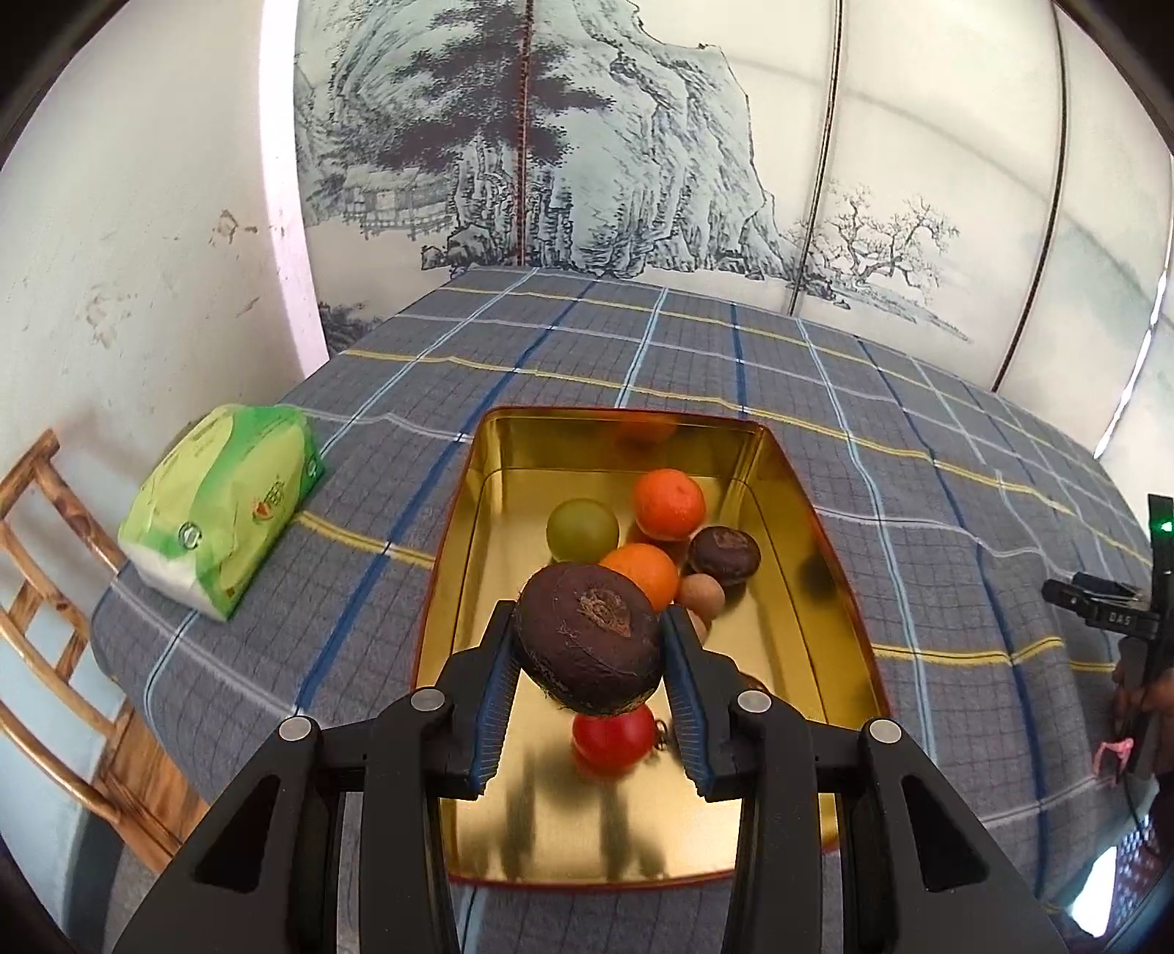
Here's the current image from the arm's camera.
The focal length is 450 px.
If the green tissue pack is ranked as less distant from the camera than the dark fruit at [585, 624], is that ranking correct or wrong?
Wrong.
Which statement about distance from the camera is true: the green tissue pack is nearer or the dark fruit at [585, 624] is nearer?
The dark fruit is nearer.
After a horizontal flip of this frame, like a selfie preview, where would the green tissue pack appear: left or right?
Right.
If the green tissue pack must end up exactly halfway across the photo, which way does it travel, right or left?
Right.
